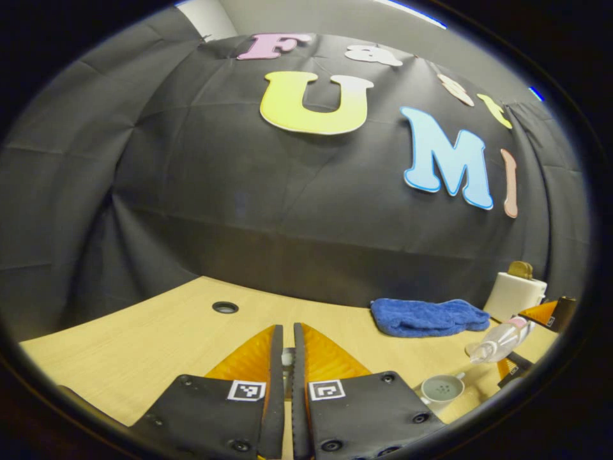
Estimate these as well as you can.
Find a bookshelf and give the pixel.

I can't see the bookshelf here.

Let me know whether the crumpled blue cloth is farther from the camera than 87 cm. Reply YES or NO.

NO

Where in the image can you see the tabletop?

165,345

